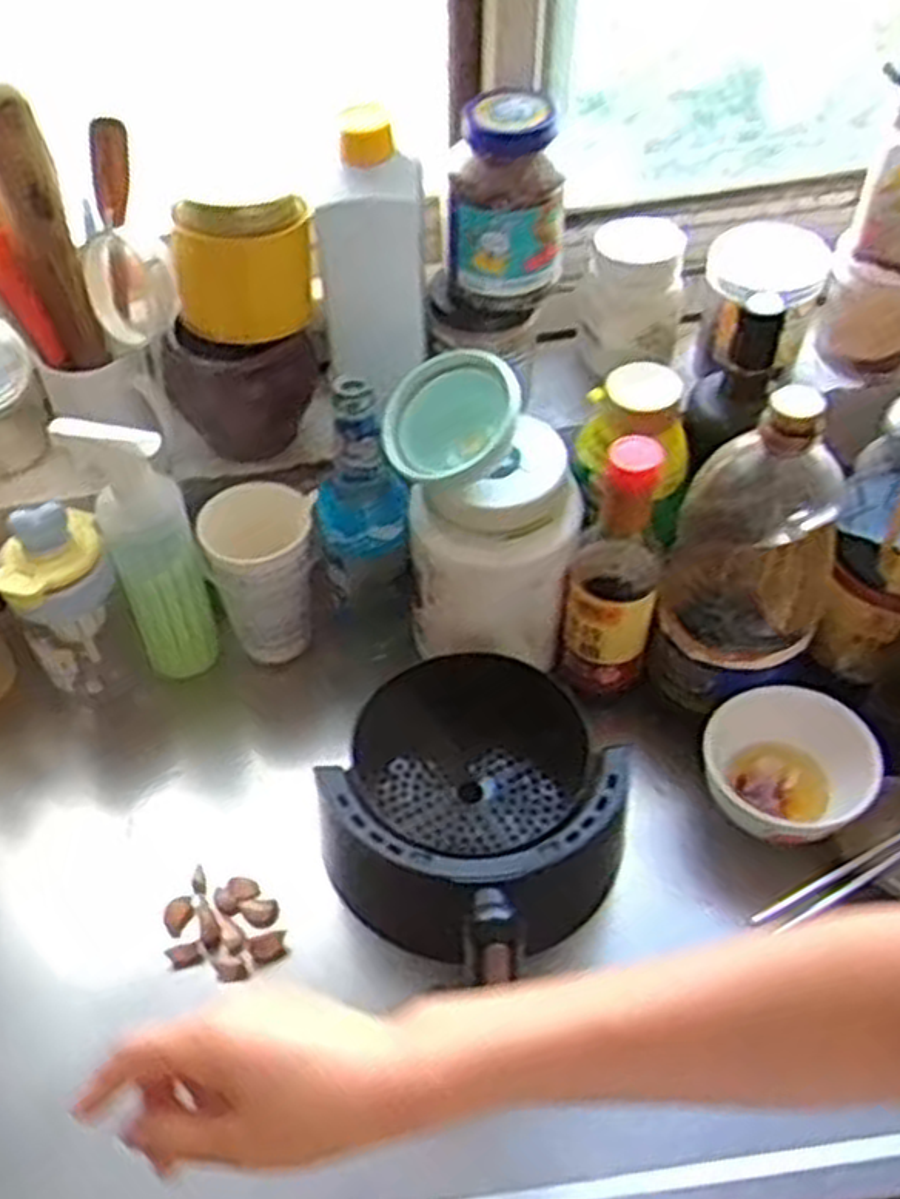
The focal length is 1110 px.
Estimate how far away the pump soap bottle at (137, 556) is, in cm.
84.3
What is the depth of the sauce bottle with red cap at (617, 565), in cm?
79.6
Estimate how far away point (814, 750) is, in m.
0.759
